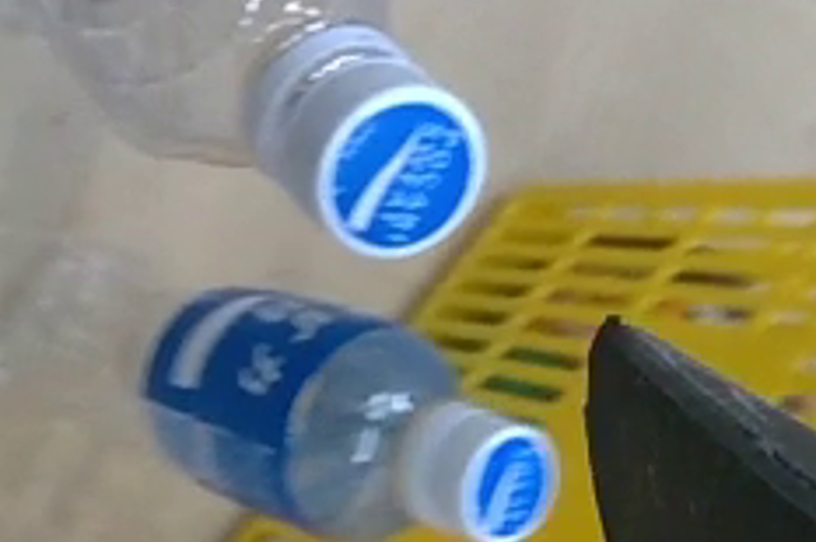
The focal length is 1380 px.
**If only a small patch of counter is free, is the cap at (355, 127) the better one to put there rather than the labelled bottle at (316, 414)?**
yes

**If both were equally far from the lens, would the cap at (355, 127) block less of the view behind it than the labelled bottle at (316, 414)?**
yes

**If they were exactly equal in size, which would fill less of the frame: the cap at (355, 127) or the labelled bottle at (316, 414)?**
the labelled bottle

